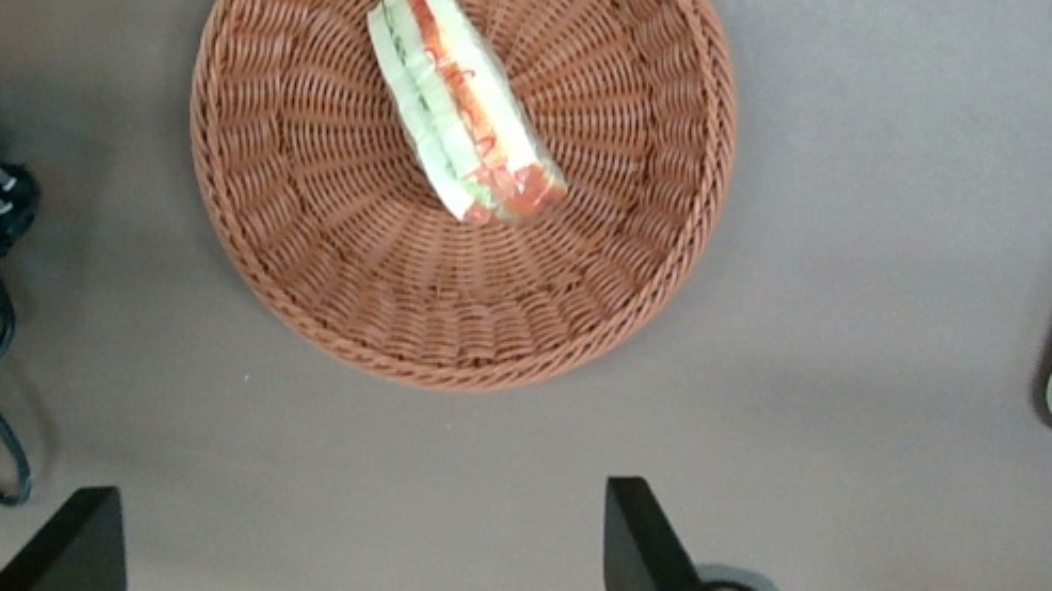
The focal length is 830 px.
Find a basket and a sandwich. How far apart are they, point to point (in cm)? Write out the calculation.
Basket: at (649, 240), depth ≈ 47.6 cm
Sandwich: at (461, 101), depth ≈ 39.3 cm
Offset in the image plane ≈ 12.6 cm
Depth offset = 47.6 − 39.3 = 8.3 cm
Total distance = √(offset in the image plane² + depth offset²) = √(12.6² + 8.3²) = 15.1 cm
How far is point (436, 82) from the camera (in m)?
0.404
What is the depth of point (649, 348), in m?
0.530
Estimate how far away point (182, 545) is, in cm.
56.3
